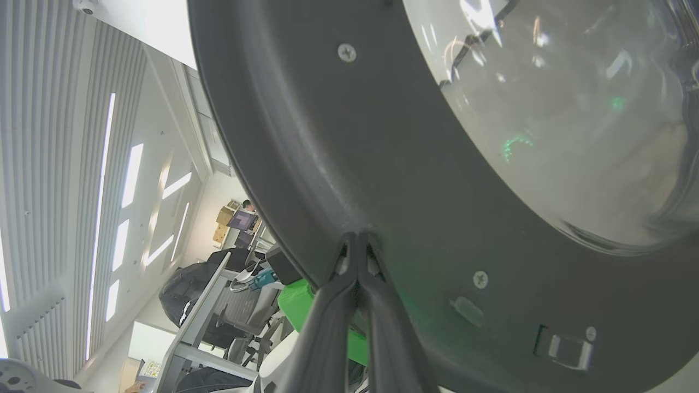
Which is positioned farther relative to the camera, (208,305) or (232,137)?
(208,305)

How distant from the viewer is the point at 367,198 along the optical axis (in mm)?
92

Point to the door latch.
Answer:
(568, 346)

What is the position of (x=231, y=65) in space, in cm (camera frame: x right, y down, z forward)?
(-3.7, -4.1, 8.5)

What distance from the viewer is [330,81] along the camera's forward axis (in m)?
0.09

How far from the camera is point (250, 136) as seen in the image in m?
0.08

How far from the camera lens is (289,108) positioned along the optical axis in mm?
88

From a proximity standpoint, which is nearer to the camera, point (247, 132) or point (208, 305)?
point (247, 132)

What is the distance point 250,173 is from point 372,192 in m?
0.04

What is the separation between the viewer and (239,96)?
8.5 centimetres

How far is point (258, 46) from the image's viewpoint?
0.09 meters

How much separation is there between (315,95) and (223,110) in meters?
0.03

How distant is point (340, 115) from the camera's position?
0.09 m

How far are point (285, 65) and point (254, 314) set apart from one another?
193.1 cm

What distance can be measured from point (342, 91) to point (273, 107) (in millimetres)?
24

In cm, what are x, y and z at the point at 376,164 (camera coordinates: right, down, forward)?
(1.0, -1.1, 9.2)

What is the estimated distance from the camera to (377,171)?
0.301 feet
